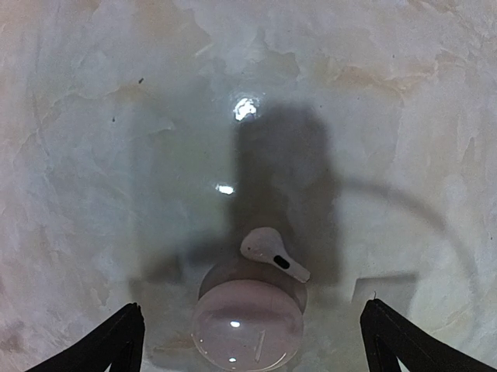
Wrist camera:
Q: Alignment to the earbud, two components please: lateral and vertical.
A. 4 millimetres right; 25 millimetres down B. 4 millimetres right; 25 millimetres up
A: B. 4 millimetres right; 25 millimetres up
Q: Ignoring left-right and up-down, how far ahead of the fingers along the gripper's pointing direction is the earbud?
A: 16 millimetres.
